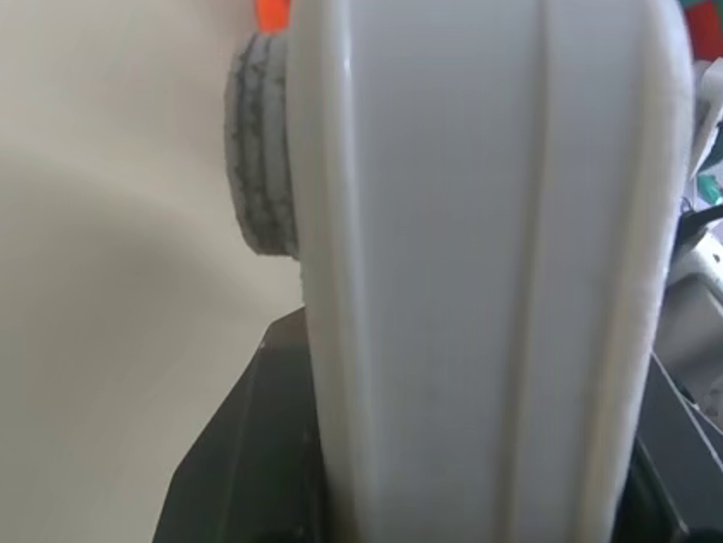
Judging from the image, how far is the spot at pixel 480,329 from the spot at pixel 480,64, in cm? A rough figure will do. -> 2
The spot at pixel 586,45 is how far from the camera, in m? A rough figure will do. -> 0.06
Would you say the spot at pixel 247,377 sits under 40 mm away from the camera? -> No.
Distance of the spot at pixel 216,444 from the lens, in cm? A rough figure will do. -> 6
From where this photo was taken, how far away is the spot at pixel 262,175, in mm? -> 63
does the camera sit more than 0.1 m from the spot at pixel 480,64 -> No.
